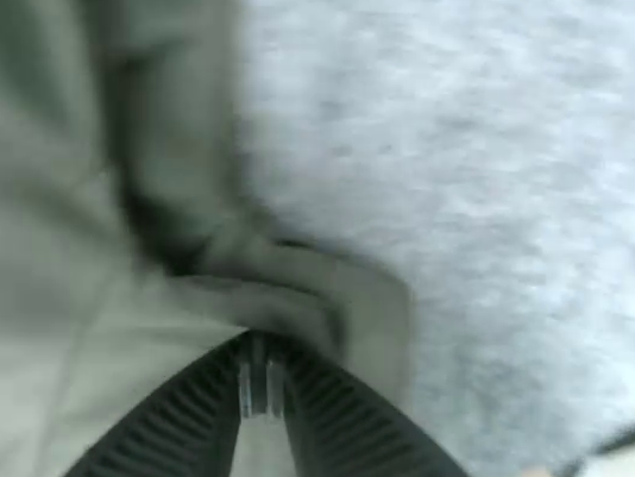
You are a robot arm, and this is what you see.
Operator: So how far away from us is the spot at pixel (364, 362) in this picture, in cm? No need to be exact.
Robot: 13 centimetres
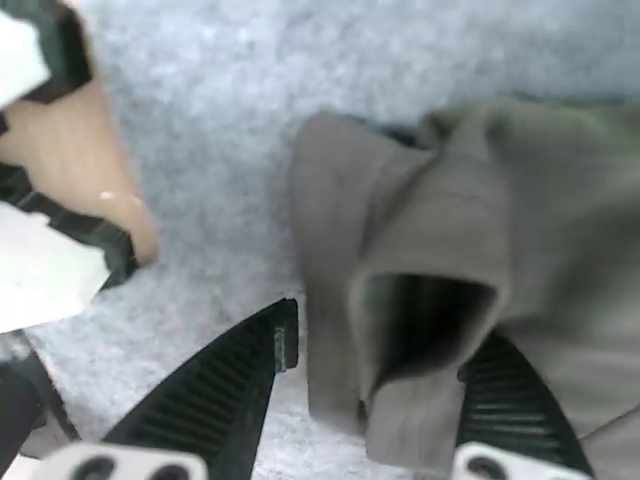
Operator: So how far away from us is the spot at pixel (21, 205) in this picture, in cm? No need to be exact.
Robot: 11 centimetres
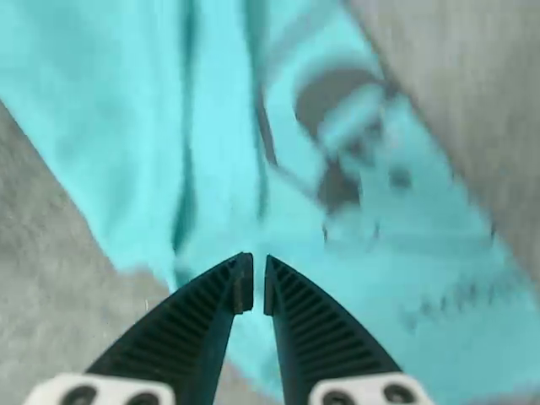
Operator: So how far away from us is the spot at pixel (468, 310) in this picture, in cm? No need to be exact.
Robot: 21 centimetres
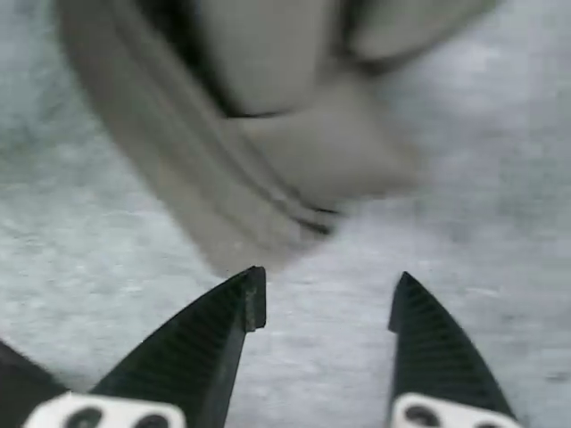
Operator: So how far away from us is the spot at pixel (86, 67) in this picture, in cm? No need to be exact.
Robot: 15 centimetres
